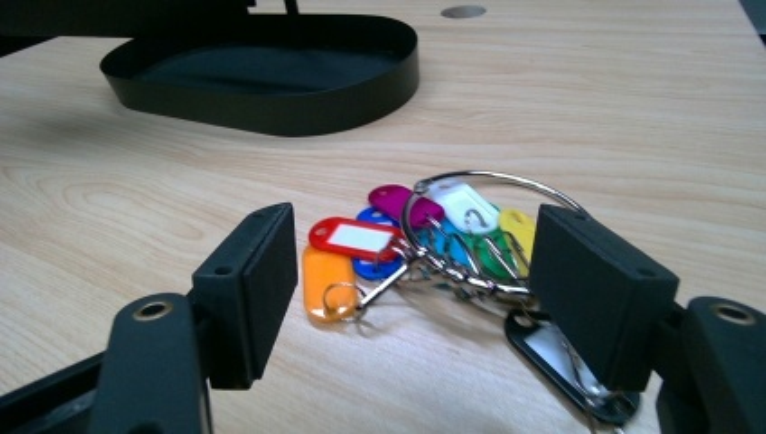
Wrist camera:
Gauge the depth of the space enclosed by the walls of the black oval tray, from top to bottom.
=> around 1 inch
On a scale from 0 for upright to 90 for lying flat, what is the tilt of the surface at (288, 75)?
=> around 90°
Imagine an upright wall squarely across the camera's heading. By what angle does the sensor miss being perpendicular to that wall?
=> around 48°
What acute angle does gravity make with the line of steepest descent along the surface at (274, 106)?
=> around 0°
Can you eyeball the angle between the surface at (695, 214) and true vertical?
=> around 90°
